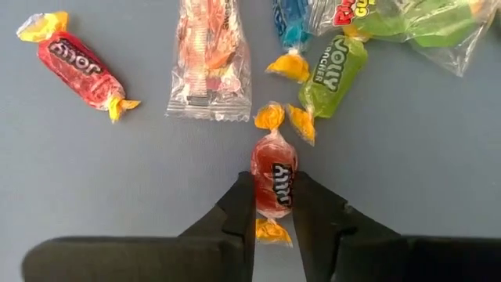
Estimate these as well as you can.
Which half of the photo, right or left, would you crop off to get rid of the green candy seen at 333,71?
right
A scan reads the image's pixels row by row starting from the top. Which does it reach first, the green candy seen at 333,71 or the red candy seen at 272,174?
the green candy
